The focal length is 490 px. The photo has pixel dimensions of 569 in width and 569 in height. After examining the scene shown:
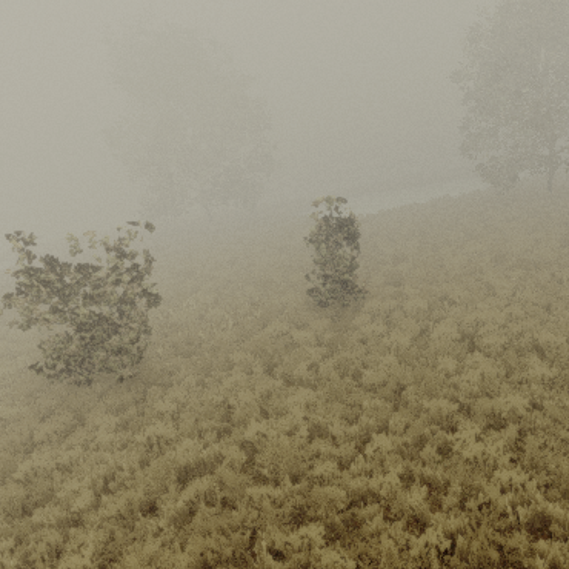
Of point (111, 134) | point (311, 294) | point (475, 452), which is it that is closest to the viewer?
point (475, 452)

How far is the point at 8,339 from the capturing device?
18786mm

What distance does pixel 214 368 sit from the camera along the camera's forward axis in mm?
12461

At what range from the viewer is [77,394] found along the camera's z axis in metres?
12.0

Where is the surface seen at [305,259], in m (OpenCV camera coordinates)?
(1.13, -1.25, 24.30)

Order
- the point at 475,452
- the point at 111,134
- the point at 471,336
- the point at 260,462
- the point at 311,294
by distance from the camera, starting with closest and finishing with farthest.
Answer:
the point at 475,452
the point at 260,462
the point at 471,336
the point at 311,294
the point at 111,134

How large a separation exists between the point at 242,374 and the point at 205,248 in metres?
21.3

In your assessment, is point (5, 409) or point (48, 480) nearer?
point (48, 480)

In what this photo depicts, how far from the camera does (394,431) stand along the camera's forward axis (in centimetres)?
820

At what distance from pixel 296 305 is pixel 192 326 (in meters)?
3.33

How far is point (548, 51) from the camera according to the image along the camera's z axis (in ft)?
88.1

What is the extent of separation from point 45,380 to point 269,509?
346 inches

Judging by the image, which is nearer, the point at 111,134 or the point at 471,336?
the point at 471,336

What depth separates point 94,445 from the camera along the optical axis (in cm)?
975

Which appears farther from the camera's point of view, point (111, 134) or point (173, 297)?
point (111, 134)

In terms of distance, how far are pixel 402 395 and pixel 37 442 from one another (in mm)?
7278

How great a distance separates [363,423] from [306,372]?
8.50ft
